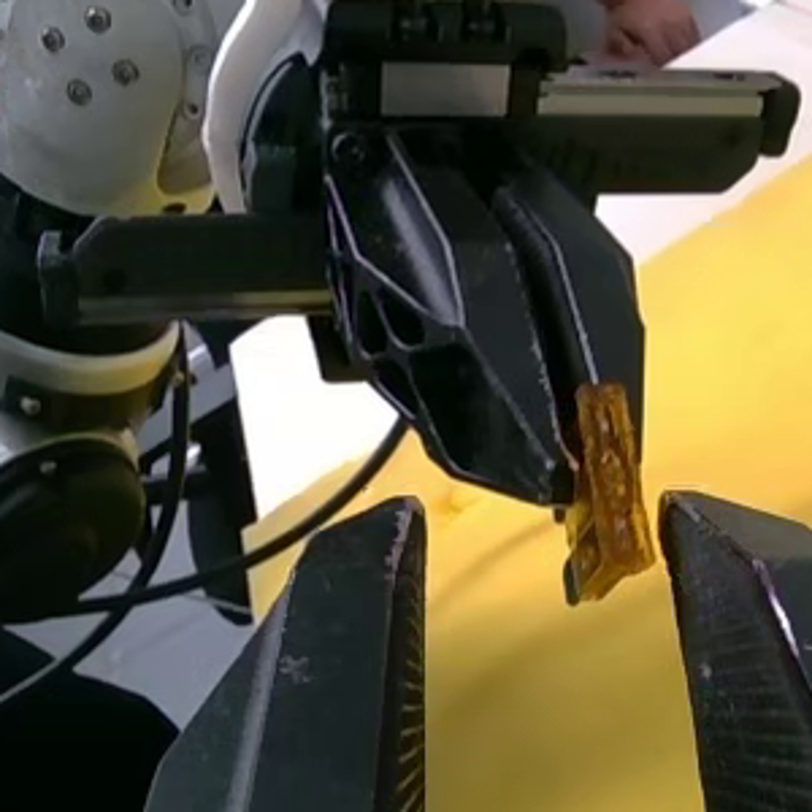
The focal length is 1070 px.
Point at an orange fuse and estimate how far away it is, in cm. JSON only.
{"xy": [607, 488], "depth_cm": 10.5}
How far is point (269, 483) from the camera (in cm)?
53.1
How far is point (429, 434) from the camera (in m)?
0.129
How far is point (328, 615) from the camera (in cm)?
7.3
